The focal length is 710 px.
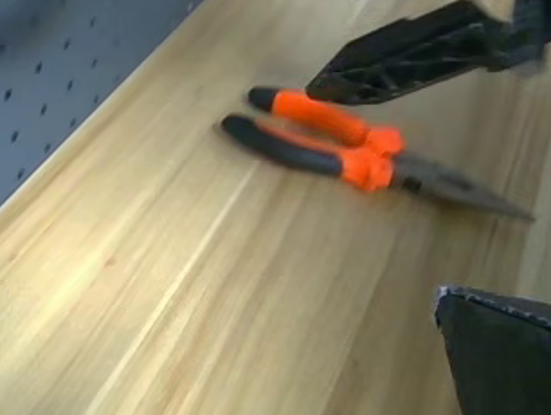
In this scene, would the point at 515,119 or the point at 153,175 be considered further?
the point at 515,119

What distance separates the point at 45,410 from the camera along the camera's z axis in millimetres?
265

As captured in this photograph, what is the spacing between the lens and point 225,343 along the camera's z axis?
0.302m

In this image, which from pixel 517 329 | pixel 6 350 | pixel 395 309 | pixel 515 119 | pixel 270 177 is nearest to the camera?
pixel 517 329

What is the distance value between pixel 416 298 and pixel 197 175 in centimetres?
12.5

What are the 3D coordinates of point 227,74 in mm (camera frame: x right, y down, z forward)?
(-30, -80, 440)

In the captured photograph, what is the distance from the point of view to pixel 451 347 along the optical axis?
110mm

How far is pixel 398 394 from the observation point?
11.76 inches

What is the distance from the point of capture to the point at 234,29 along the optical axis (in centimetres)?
47.7

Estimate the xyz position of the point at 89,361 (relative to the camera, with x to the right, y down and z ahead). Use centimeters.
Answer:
(-7.7, 6.4, 28.4)

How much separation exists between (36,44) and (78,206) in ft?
0.262

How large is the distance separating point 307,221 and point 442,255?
6.6 centimetres

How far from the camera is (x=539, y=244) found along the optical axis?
376mm

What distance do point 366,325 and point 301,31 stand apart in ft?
0.776

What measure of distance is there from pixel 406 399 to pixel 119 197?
0.165m

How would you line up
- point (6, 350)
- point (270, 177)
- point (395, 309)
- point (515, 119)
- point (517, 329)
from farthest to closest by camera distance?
point (515, 119) > point (270, 177) > point (395, 309) > point (6, 350) > point (517, 329)

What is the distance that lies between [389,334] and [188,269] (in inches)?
3.69

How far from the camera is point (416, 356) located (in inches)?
12.32

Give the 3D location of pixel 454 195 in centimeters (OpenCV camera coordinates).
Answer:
(8.8, -0.5, 37.7)

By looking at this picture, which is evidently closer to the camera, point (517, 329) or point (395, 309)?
point (517, 329)

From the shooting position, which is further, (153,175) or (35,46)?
(153,175)

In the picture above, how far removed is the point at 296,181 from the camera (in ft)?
1.253

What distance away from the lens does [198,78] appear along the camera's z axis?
433mm
